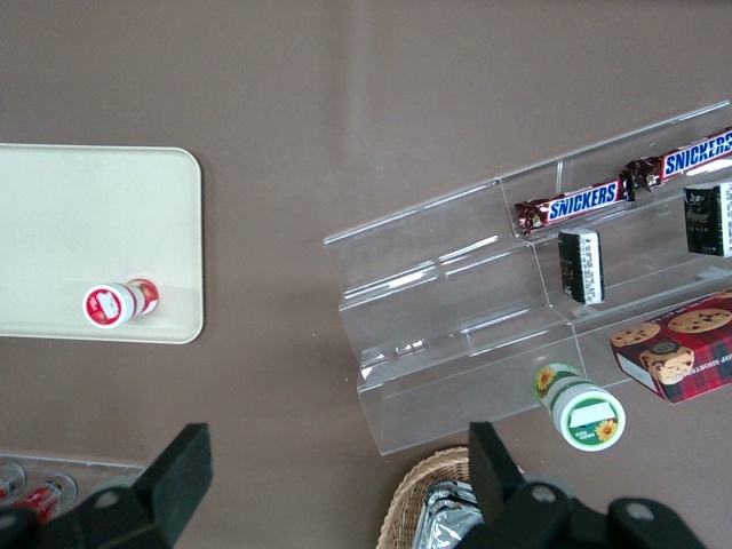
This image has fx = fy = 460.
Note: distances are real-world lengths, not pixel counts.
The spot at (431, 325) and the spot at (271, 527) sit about 37.2 centimetres from each other.
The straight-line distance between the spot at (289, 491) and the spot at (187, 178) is 44.8 centimetres.
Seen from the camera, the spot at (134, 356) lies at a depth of 62.4 centimetres.
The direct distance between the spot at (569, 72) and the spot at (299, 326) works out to 45.9 centimetres.
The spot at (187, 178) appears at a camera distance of 58.8 centimetres.
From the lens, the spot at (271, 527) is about 64.9 centimetres away.
